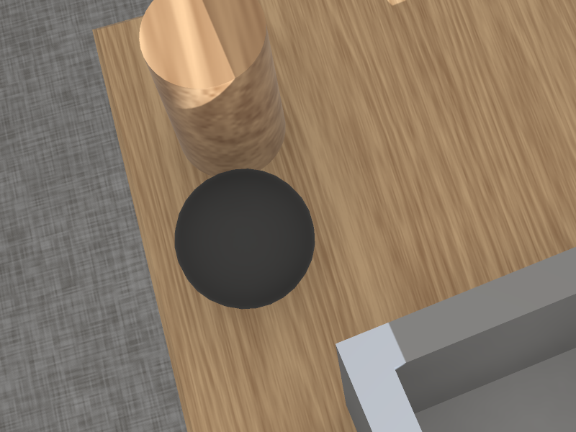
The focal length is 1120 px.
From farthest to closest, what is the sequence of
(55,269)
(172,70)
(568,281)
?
1. (55,269)
2. (172,70)
3. (568,281)

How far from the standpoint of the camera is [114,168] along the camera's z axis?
49.83 inches

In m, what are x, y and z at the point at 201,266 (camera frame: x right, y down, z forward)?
(-0.025, 0.015, 0.327)

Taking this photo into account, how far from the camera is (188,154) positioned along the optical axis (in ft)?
1.21

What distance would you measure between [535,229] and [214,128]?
0.353 ft

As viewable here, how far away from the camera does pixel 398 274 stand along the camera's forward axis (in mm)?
357

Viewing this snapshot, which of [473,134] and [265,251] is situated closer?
[265,251]

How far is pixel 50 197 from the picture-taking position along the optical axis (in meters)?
1.26

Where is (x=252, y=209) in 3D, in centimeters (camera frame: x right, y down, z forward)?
(-1.0, -0.2, 32.3)

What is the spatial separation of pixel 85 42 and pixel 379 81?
1.00m

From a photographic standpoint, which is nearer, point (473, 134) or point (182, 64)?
point (182, 64)

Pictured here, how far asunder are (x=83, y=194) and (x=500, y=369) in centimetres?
97.9

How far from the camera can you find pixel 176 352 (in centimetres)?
35.4

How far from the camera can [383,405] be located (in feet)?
0.88

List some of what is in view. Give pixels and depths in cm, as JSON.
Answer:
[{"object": "ball", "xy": [244, 238], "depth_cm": 32.1}]

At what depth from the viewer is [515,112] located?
14.71 inches

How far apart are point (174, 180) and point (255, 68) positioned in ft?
0.23

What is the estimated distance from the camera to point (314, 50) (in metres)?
0.39
